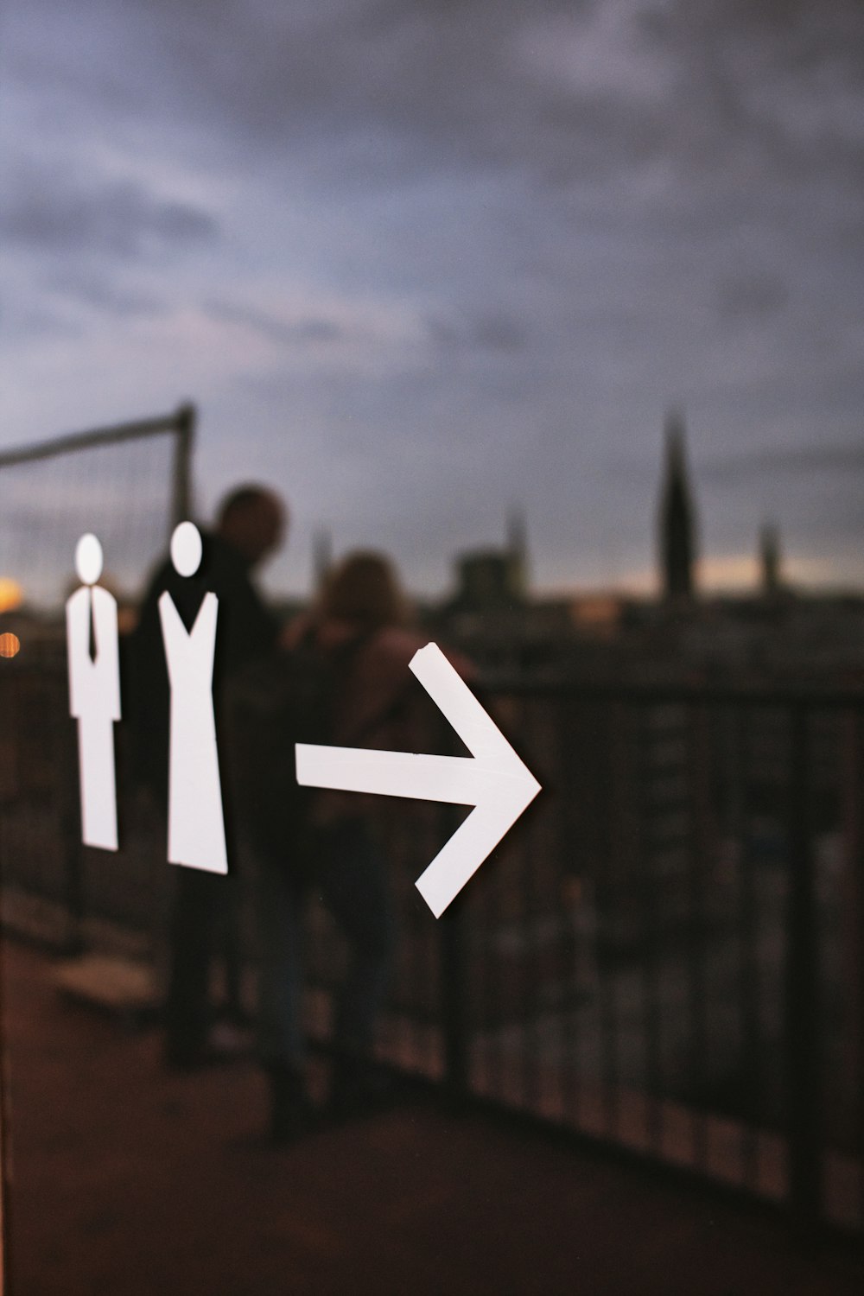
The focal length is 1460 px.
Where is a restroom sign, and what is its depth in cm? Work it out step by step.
Pixel: (315, 764)
Edges: (70, 674), (521, 814)
Span in pixels = √((521 − 70)² + (814 − 674)²) = 472 px
Real span ≈ 20.0 cm
Distance from the camera = focal length × real span / span in pixels = 1460 × 20.0 / 472 = 61.9 cm
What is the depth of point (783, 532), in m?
0.458
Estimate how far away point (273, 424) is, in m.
0.608
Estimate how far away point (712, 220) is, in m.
0.491
